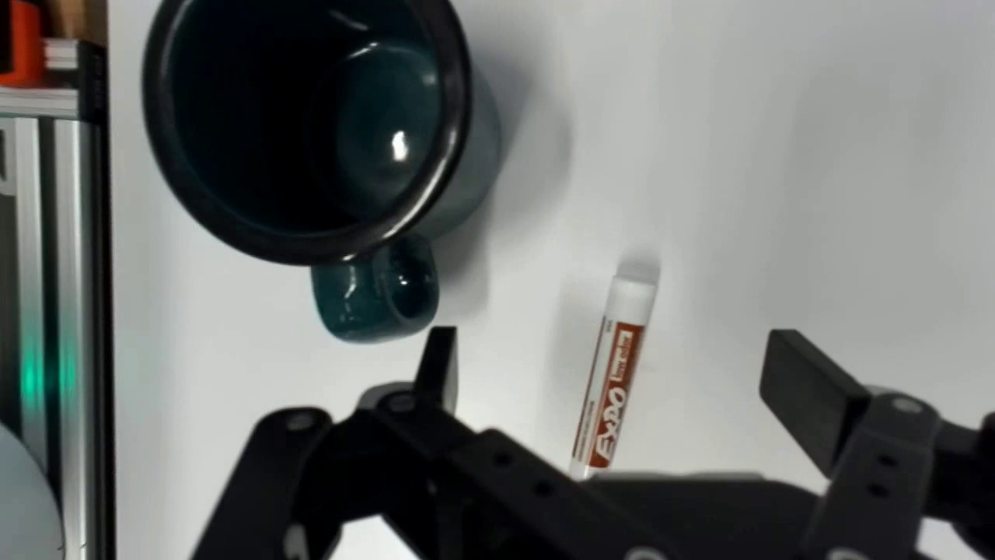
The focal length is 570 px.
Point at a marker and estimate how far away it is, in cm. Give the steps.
Position in the image: (614, 382)
Edge pixels: (593, 362), (634, 373)
Span in pixels = sqrt((634 - 593)**2 + (373 - 362)**2) = 42 px
Physical span ~ 1.8 cm
Depth = focal length * physical span / span in pixels = 570 * 1.8 / 42 = 24.4 cm
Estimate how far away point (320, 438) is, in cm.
10.3
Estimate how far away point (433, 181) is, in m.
0.17
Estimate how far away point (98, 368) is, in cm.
29.5
